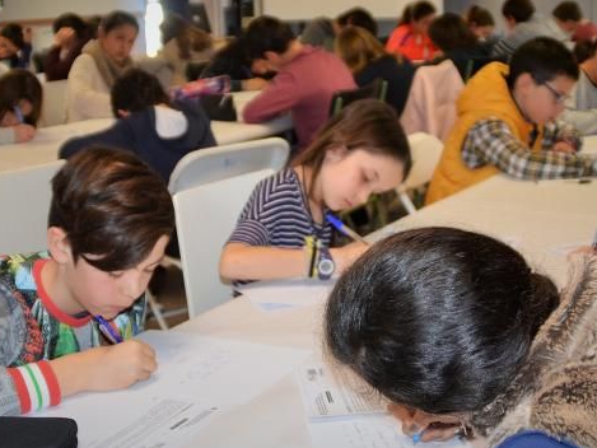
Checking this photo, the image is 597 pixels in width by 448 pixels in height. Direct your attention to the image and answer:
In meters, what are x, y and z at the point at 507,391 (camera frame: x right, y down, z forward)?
(0.21, 0.17, 1.02)

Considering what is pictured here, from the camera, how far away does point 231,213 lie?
2793 millimetres

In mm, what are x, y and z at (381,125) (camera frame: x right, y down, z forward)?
(204, -243, 2494)

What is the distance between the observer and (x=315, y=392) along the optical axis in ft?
5.77

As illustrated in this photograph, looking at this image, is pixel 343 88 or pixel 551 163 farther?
pixel 343 88

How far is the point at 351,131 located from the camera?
8.18 feet

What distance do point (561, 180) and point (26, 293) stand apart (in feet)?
7.07

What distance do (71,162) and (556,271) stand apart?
1040 mm

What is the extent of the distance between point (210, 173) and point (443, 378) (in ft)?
8.93

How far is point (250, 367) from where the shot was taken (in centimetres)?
189

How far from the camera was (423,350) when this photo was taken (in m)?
1.01

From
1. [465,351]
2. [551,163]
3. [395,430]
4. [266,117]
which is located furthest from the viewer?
[266,117]

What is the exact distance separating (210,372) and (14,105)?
3232 millimetres

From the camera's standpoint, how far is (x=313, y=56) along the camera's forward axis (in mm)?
5397

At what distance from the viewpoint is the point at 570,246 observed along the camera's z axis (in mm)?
2618

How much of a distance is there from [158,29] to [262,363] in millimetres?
9903

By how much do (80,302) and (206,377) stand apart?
27cm

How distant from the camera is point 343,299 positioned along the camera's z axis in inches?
42.3

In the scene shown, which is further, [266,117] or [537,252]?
[266,117]

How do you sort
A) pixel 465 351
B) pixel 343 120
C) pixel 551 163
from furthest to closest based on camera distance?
1. pixel 551 163
2. pixel 343 120
3. pixel 465 351

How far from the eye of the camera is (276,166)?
3920 millimetres

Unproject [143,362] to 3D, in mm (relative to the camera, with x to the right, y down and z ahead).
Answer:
(-269, 239, 1789)

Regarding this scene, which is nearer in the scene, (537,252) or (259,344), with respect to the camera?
(537,252)
